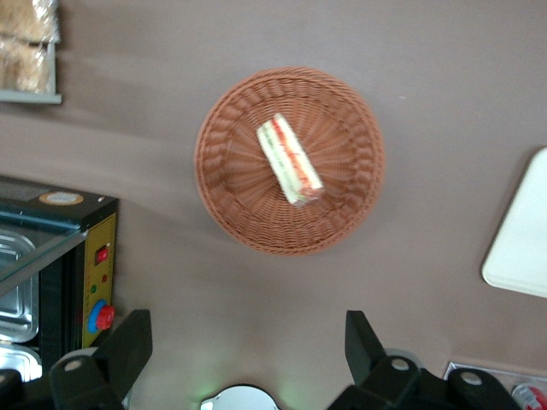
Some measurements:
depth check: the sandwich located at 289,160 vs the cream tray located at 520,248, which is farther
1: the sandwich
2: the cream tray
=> 2
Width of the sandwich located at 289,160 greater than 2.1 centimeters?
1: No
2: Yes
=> 2
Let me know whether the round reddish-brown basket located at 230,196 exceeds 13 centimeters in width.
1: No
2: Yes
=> 2
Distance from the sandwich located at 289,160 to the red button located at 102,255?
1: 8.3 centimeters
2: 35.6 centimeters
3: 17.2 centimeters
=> 2
